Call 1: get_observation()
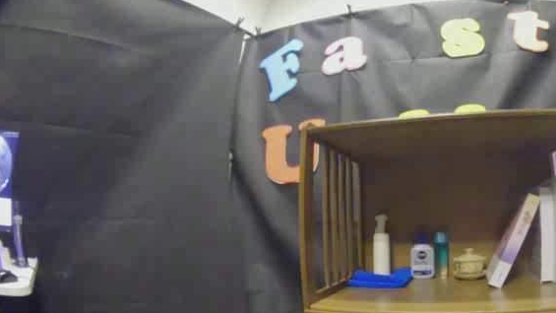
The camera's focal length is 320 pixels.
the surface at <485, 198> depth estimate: 2.2 feet
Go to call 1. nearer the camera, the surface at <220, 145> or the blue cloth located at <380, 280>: the blue cloth located at <380, 280>
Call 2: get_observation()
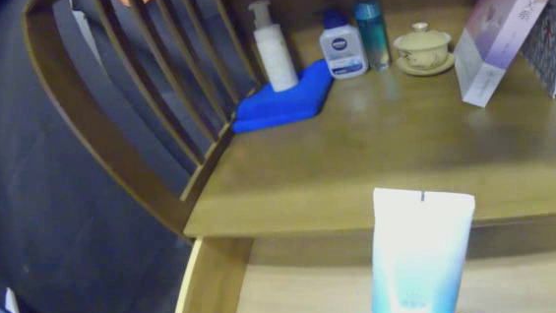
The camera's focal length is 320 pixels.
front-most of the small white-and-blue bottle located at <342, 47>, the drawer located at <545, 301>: the drawer
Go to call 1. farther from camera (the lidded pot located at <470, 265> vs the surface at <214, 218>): the surface at <214, 218>
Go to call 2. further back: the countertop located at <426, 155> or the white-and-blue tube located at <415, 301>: the countertop
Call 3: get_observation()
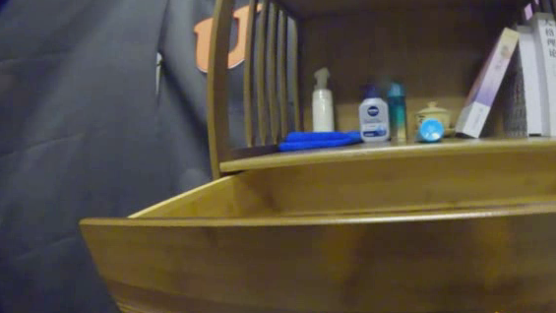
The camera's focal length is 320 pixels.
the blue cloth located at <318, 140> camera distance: 1.9 feet
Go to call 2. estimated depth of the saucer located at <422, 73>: 1.3 feet
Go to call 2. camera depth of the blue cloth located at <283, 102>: 1.5 feet
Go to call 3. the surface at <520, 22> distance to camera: 1.7 feet
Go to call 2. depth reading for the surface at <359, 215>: 0.9 feet
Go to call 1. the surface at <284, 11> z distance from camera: 6.9 feet
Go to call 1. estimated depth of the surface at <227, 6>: 6.7 feet
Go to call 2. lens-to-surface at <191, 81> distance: 1.4 feet
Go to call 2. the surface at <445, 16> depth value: 1.3 feet
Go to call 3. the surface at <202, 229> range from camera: 0.6 feet
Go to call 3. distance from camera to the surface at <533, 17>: 1.2 feet
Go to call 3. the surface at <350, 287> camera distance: 0.4 feet
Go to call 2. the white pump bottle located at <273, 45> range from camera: 1.6 feet
